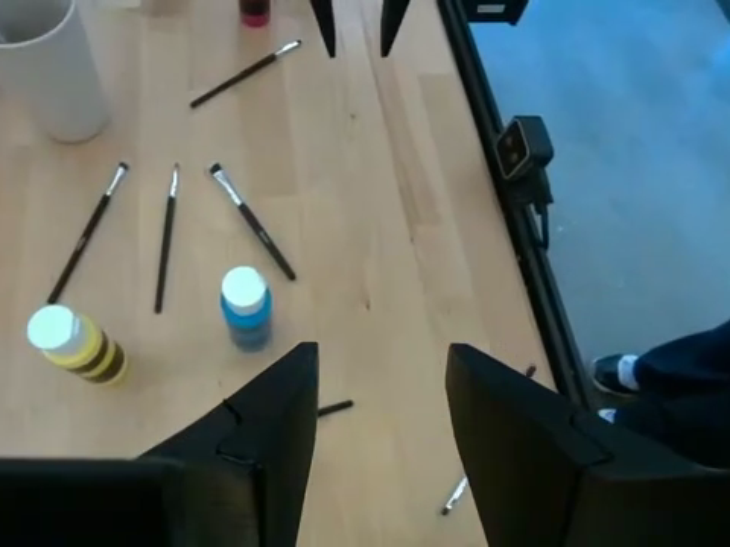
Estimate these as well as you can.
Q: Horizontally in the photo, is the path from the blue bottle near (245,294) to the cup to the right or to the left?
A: left
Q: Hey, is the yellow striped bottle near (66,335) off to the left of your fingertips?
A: Yes
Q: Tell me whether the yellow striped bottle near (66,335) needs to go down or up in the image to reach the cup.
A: up
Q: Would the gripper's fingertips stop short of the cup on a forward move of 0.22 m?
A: Yes
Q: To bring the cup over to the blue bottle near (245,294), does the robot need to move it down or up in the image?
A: down
